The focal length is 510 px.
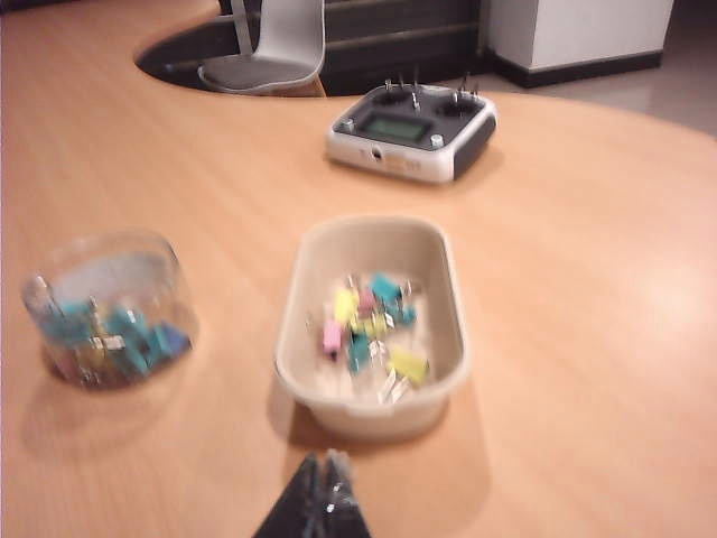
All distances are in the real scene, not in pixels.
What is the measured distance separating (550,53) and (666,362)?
10.169 feet

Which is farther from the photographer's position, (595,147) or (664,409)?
(595,147)

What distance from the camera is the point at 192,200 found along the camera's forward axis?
22.22 inches

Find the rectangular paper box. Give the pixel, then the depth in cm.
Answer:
(375, 325), 37.1 cm

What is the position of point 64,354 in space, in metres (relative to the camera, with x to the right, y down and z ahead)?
(-0.197, 0.057, 0.336)

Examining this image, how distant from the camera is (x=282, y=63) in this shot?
83.35 inches

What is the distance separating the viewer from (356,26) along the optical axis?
3.12 metres

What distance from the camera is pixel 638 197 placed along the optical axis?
20.03 inches

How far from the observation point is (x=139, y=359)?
0.35 metres

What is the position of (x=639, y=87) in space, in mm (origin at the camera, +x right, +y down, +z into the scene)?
(1579, -1033, 2948)

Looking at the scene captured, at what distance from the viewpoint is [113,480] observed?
0.29 meters

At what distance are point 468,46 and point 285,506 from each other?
3.67 metres

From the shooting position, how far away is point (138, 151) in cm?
68.6

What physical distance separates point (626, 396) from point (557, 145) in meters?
0.39

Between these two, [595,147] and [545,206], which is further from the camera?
[595,147]

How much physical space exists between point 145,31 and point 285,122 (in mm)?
849

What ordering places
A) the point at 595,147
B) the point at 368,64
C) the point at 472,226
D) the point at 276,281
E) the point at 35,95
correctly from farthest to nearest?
1. the point at 368,64
2. the point at 35,95
3. the point at 595,147
4. the point at 472,226
5. the point at 276,281

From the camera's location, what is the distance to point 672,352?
34.2 cm
